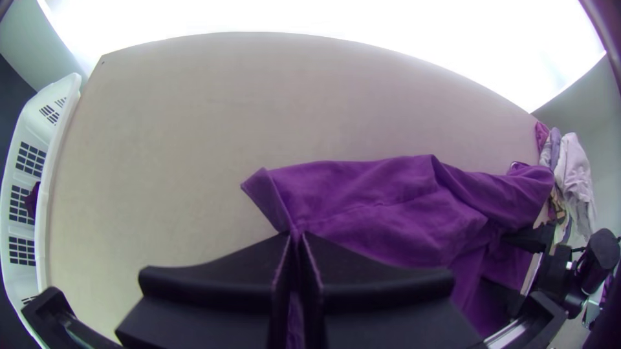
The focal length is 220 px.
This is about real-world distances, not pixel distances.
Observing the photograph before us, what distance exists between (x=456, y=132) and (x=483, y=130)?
89 millimetres

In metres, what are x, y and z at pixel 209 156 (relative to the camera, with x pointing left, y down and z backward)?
(0.093, -0.024, -0.229)

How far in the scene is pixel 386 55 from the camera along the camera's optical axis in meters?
0.296

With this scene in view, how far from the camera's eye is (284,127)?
0.804ft

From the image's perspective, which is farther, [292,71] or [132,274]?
[292,71]

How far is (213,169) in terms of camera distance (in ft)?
0.740

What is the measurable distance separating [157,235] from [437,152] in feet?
1.181

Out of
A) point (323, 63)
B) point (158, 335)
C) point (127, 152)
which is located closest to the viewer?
point (158, 335)

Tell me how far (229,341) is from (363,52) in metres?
0.362

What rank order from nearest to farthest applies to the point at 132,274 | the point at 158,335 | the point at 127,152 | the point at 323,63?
the point at 158,335 → the point at 132,274 → the point at 127,152 → the point at 323,63

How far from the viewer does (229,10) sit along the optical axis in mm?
311

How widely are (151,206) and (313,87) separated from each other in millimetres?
238

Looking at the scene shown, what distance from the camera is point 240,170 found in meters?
0.228

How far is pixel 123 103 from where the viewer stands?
0.775 feet

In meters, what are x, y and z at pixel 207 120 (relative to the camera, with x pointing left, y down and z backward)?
(0.101, -0.067, -0.239)

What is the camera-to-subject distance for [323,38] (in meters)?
0.291

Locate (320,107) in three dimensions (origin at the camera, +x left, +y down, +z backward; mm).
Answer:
(-31, -85, -257)

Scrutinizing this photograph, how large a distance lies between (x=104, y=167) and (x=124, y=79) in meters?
0.147

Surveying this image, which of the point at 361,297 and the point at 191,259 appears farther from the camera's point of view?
the point at 191,259

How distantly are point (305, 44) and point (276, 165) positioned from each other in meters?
0.193

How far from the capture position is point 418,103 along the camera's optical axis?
277 millimetres

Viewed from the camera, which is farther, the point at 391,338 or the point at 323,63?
the point at 323,63

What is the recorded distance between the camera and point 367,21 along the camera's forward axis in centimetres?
32.6
